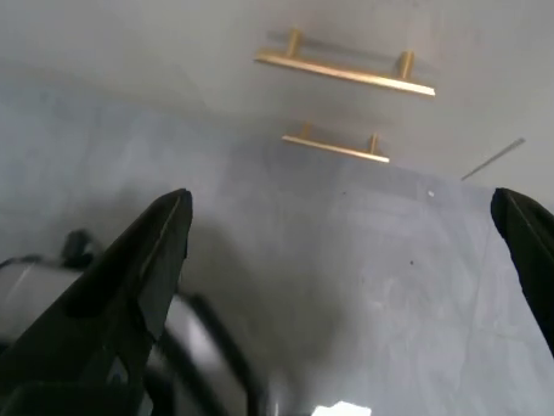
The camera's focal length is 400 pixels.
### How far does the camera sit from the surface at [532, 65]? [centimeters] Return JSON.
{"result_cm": 28.1}

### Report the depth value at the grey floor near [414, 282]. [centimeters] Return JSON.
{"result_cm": 69.5}

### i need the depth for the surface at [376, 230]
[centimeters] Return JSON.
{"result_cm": 71.9}

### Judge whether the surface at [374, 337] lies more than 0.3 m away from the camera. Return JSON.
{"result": true}

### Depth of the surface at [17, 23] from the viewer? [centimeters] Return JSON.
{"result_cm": 46.2}

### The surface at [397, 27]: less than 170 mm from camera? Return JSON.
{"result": false}

